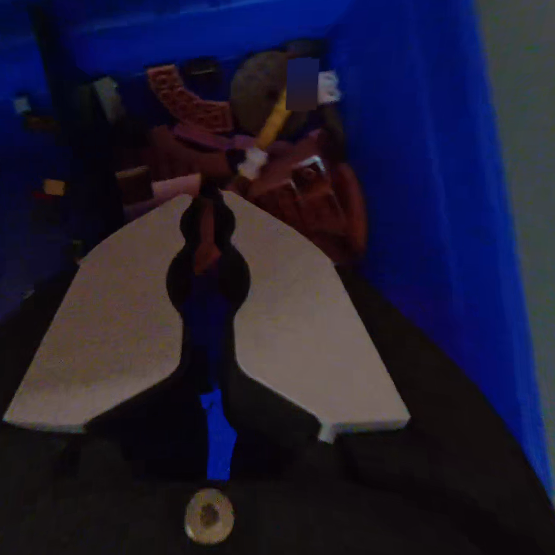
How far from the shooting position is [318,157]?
0.210 metres

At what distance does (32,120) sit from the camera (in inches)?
7.68

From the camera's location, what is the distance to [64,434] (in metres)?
0.061

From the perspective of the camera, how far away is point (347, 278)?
3.76 inches

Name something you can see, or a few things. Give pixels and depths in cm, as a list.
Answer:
- dark divider (61, 110): 14.2 cm
- blue bin (414, 110): 17.0 cm

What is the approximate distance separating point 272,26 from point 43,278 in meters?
0.179

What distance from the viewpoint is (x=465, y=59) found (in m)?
0.140

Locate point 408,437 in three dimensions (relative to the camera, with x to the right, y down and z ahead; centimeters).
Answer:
(1.9, 2.3, 6.9)

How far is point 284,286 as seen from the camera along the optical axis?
0.297 ft

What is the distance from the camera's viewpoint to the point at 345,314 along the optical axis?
8.7cm

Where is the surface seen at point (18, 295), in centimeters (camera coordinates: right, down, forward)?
(-14.3, 0.9, 21.2)

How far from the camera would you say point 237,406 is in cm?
7.5
